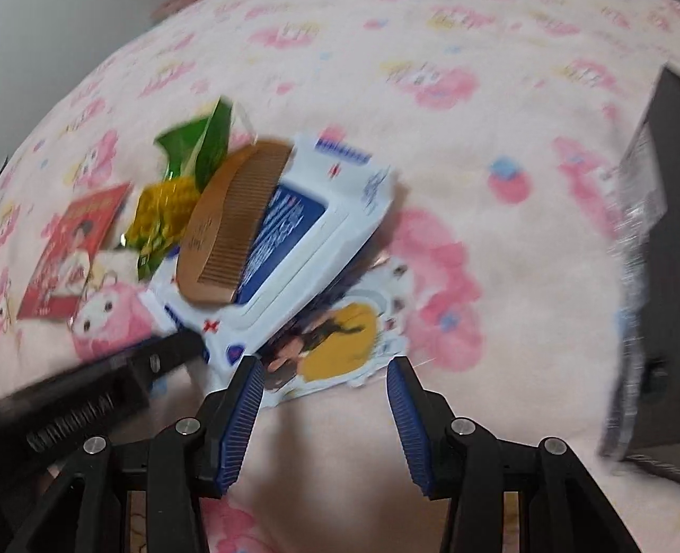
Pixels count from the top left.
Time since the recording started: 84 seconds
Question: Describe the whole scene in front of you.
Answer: A small pile of items lies on a pale pink fabric printed with cartoon characters, including a brown comb on top of a white and blue packet, shiny green and yellow wrappers, a red card and a flat piece with a cartoon picture. My black gripper fingers with blue ridged pads reach in from the bottom, and a dark object stands at the right edge.

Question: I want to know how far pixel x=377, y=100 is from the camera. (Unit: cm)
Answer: Close to 23.0 cm.

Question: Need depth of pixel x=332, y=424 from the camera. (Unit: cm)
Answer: Close to 13.5 cm.

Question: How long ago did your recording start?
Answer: 84 seconds ago

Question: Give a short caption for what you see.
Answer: Gripper facing small items on patterned fabric

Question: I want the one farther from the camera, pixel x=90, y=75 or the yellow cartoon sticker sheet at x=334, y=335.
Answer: I'd go with pixel x=90, y=75.

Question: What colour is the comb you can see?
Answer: The comb is brown.

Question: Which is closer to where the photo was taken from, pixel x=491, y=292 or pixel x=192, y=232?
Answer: The nearer one is pixel x=491, y=292.

